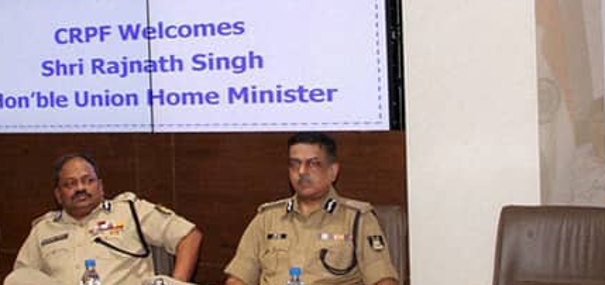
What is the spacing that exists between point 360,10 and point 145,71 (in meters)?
1.16

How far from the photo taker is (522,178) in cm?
524

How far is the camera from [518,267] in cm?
439

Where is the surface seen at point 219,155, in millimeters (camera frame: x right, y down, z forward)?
(-378, 61, 5970)

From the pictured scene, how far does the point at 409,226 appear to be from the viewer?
5.52 meters

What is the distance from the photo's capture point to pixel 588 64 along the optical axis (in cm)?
574

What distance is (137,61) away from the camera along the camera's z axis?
6.19 m

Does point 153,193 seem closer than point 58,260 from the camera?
No

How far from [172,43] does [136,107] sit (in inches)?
14.4

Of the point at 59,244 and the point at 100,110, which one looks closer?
the point at 59,244

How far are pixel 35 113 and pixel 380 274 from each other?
8.41ft

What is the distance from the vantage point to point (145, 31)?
6170mm

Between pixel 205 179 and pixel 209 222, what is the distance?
0.19 meters

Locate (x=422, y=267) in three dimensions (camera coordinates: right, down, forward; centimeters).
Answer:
(50, 52, 552)

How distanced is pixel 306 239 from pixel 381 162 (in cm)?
98

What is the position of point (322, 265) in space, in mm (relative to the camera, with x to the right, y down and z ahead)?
(70, 436, 4646)

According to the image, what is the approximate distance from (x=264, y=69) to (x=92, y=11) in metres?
0.99

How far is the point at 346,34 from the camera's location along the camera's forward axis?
223 inches

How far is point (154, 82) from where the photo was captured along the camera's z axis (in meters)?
6.16

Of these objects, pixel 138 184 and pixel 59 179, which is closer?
pixel 59 179

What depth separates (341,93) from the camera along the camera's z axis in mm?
5677
